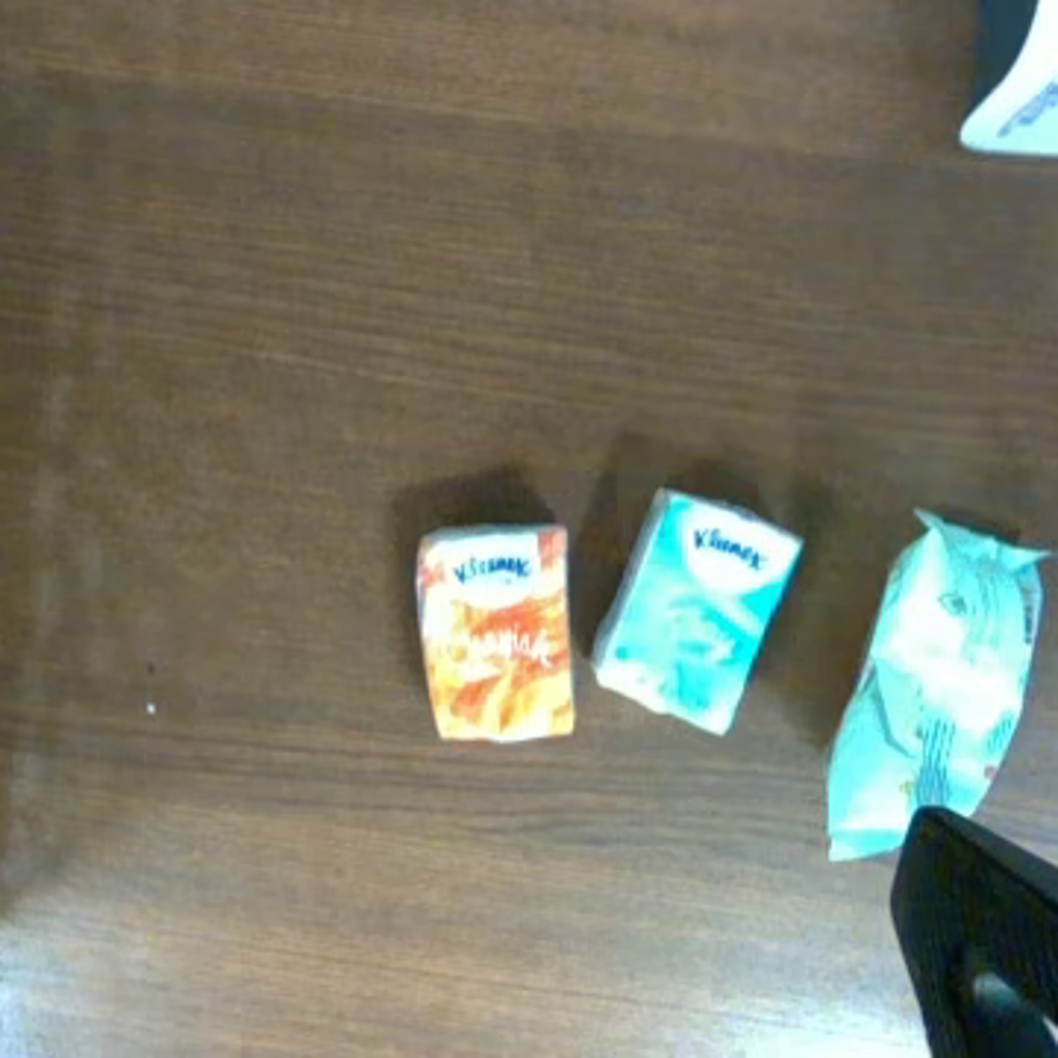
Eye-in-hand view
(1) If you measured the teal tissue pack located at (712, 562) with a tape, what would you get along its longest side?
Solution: I'd say 7.8 cm.
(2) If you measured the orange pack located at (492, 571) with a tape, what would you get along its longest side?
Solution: I'd say 7.8 cm.
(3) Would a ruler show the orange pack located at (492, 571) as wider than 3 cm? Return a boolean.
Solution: true
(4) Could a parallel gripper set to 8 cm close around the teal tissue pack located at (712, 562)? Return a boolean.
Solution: true
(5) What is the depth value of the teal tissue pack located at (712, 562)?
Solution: The teal tissue pack located at (712, 562) sits about 33.8 cm away.
